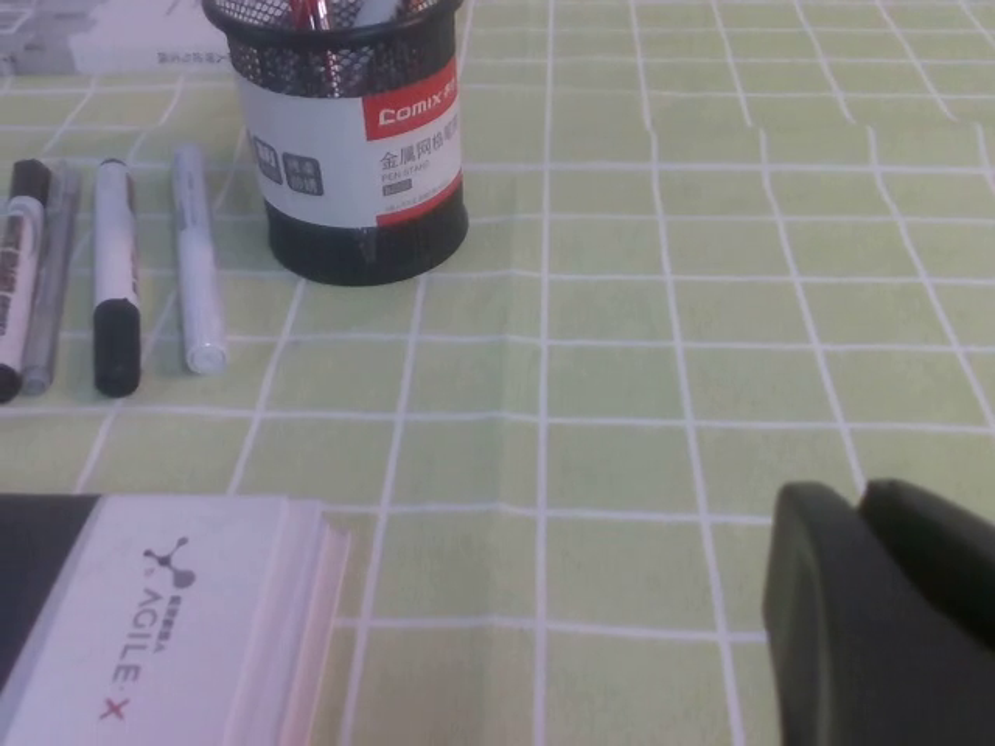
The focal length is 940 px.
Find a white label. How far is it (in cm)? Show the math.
Location: (367, 162)
Edge pixels: (255, 156), (458, 140)
Span in pixels = sqrt((458 - 255)^2 + (156 - 140)^2) = 204 px
Physical span ≈ 7.5 cm
Depth = focal length * physical span / span in pixels = 940 * 7.5 / 204 = 34.6 cm
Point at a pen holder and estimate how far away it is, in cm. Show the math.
Location: (350, 109)
Edge pixels: (250, 144), (458, 138)
Span in pixels = sqrt((458 - 250)^2 + (144 - 138)^2) = 208 px
Physical span ≈ 7.6 cm
Depth = focal length * physical span / span in pixels = 940 * 7.6 / 208 = 34.3 cm
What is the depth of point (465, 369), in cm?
32.7
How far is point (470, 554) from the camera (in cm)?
26.9
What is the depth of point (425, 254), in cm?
36.5
